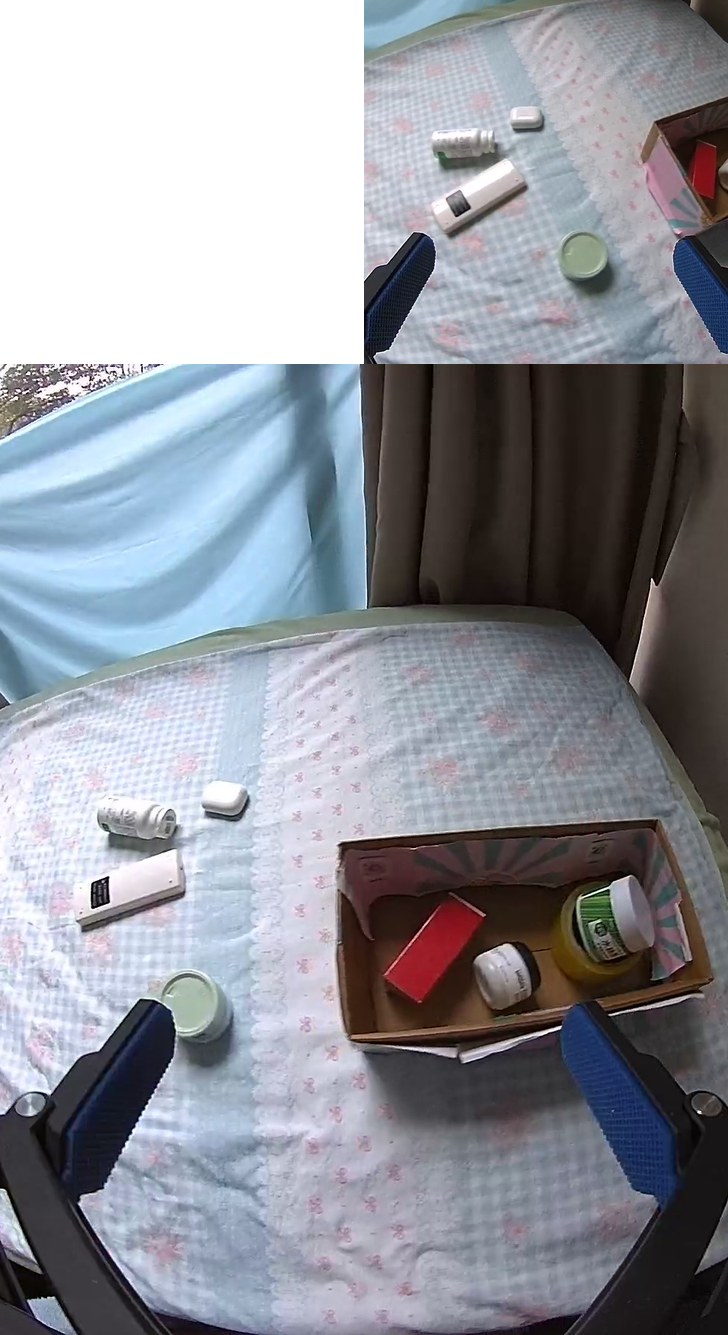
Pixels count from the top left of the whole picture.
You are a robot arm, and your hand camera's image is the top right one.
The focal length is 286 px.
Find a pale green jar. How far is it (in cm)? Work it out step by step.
Position in the image: (583, 255)
Edge pixels: (558, 256), (608, 256)
Size in pixels = 608 - 558 = 50 px
Real size ~ 6.7 cm
Depth = focal length * real size / size in pixels = 286 * 6.7 / 50 = 38.3 cm
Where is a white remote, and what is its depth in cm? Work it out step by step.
Position in the image: (479, 195)
Edge pixels: (468, 181), (487, 211)
Size in pixels = sqrt((487 - 468)**2 + (211 - 181)**2) = 36 px
Real size ~ 5.7 cm
Depth = focal length * real size / size in pixels = 286 * 5.7 / 36 = 45.3 cm
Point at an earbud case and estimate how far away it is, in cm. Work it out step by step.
Position in the image: (526, 118)
Edge pixels: (509, 118), (544, 118)
Size in pixels = 544 - 509 = 35 px
Real size ~ 6.1 cm
Depth = focal length * real size / size in pixels = 286 * 6.1 / 35 = 49.8 cm
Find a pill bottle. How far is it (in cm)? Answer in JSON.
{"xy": [463, 143], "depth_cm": 45.0}
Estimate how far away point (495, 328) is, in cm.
34.1
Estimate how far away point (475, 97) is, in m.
0.55
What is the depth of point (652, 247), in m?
0.40
